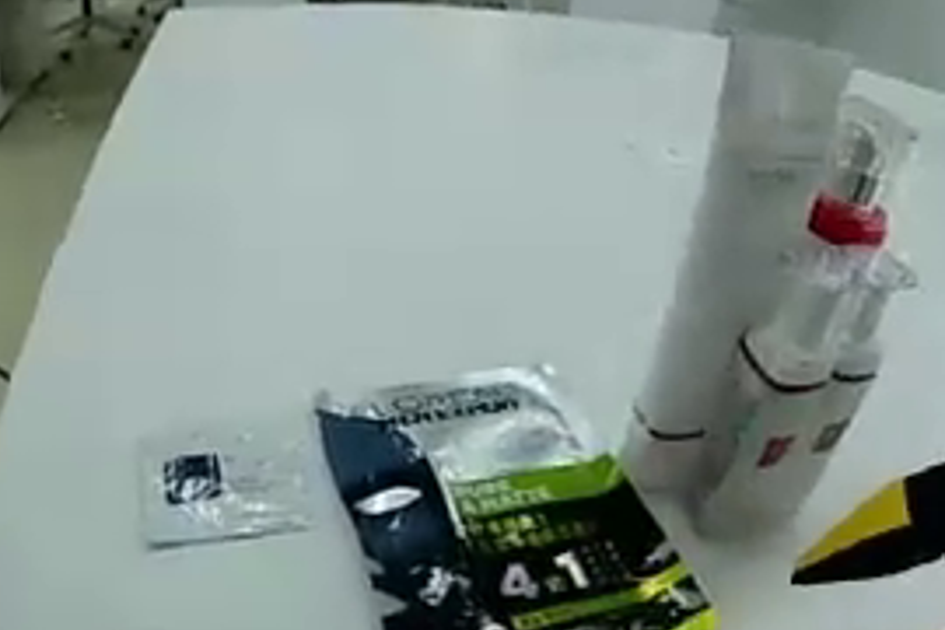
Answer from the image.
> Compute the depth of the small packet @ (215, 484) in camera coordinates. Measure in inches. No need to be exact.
About 11 inches from the camera.
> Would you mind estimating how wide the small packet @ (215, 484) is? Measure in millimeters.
Probably around 67 millimeters.
